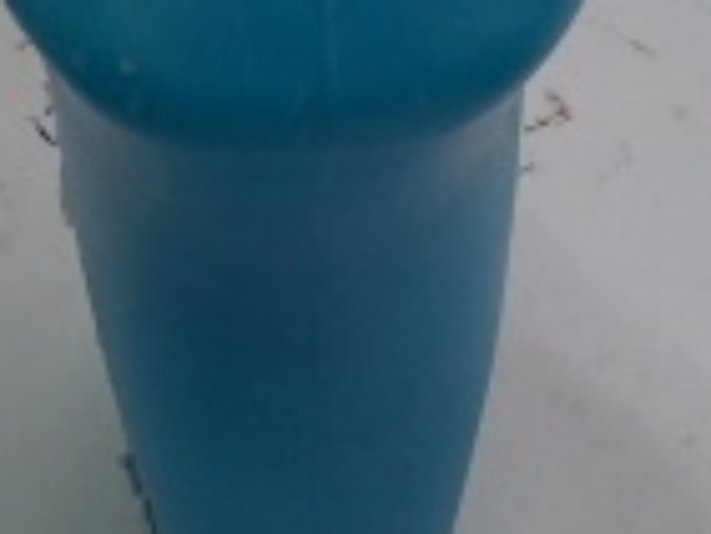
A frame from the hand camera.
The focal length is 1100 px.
Along the camera's viewing axis, point (612,324) is 9in out.
In the depth comparison of point (658,198) and point (249,249), the closer one is point (249,249).
A straight line from point (294,183) to point (658,198) would be 8in long.
The nearer to the camera, of point (642,410) and point (254,27), is point (254,27).
The Euclidean distance from point (249,249) to point (612,324) measures 6in.
Along the camera's viewing axis, point (274,183) is 3in out.
The vector from point (254,27) to point (642,410) has a length of 7in.
Seen from the camera, point (294,183) lies at a depth of 3in.
